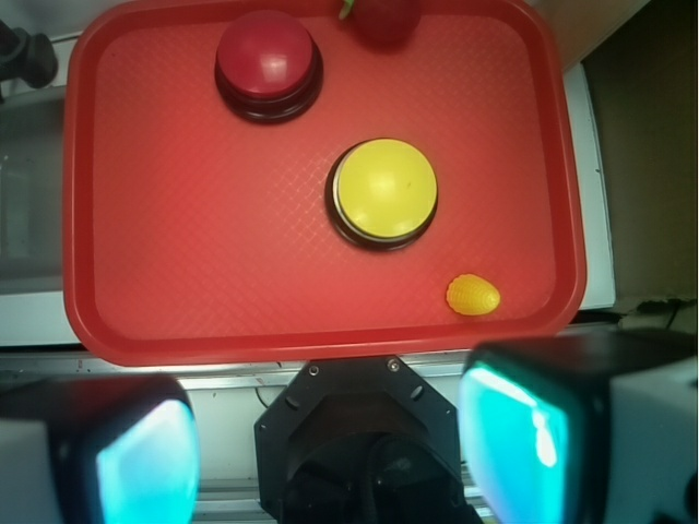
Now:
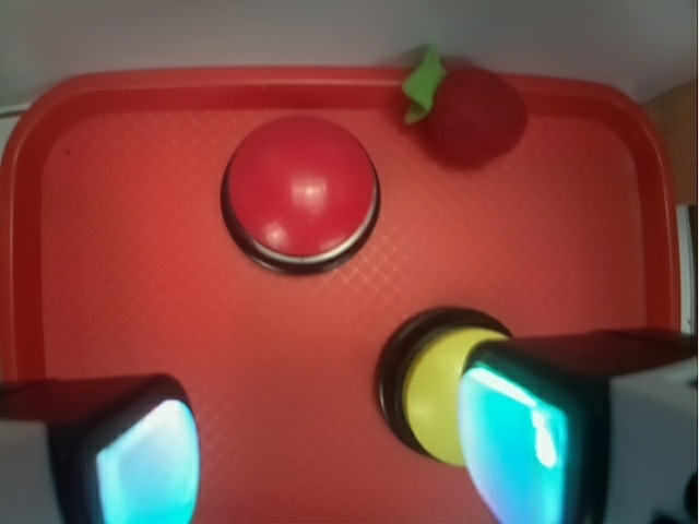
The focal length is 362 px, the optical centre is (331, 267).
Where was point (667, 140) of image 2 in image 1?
[549, 24]
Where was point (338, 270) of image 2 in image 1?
[298, 121]
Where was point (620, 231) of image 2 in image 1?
[515, 94]
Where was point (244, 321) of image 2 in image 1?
[232, 157]
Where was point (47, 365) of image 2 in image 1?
[95, 194]
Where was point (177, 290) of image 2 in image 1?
[186, 139]
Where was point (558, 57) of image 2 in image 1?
out of view
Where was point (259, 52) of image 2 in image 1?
out of view
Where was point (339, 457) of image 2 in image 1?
[301, 253]
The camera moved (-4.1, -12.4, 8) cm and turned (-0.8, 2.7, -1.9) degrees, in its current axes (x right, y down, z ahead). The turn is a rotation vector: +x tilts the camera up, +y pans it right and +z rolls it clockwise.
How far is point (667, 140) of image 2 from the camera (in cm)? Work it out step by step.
In image 1: (549, 24)
Lens distortion: too large to triangulate
Depth: about 21.4 cm
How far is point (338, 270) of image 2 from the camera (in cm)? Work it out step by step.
In image 1: (298, 121)
Lens distortion: small
With the camera's turn undone = (298, 121) rotated by (0.8, -2.7, 1.9) degrees = (285, 113)
Disparity in y = 113 - 270 = -157 px
Pixels from centre = 113 - 267 = -154 px
Depth = (focal length * move down - pixels from centre * move ahead) / disparity = (362 * (-12.4) - (-154) * 8) / (-157) = (-4488.8 - (-1232)) / (-157) = -3256.8 / (-157) = 20.7 cm
